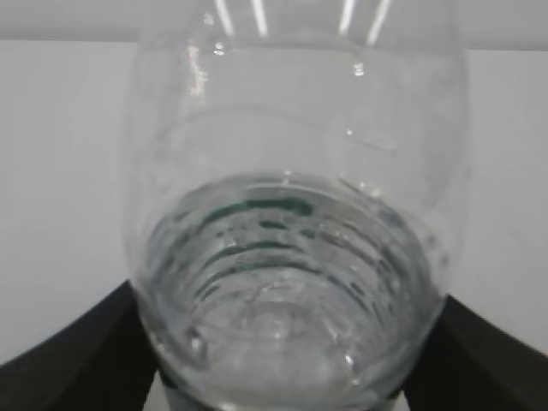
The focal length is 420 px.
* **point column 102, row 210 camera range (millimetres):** 218
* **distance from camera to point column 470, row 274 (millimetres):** 194
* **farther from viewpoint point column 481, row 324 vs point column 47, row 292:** point column 47, row 292
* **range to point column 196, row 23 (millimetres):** 388
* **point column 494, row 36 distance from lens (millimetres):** 417
